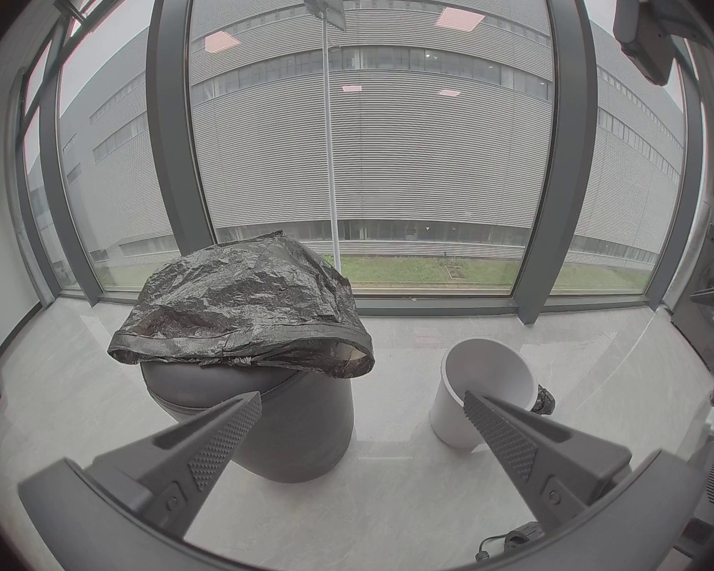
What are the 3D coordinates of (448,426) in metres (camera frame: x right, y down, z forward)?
(0.216, 0.335, 0.432)

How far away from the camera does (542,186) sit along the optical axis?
0.648 meters

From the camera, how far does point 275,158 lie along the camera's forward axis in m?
0.681

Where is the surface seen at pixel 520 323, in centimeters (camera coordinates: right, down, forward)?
(74.9, 17.4, 83.4)

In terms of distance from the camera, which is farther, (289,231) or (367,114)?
(289,231)

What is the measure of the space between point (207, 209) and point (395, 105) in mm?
827

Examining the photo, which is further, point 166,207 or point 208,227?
point 208,227

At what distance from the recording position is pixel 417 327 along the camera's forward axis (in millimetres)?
866

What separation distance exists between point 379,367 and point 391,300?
1.089ft

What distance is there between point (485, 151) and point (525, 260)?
513mm

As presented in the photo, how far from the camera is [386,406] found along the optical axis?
58.5 centimetres

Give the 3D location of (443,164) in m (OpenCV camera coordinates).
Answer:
(0.302, -0.424, 0.661)

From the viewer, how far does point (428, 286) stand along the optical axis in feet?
3.054

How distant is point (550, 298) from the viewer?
2.912ft

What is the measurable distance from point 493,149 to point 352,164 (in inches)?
20.16

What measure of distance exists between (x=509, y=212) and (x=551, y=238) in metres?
0.198

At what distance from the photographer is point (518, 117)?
1.748 ft

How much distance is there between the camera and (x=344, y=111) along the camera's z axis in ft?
1.941

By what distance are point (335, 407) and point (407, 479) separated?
349 millimetres

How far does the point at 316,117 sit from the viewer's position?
606mm

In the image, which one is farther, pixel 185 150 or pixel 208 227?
pixel 208 227
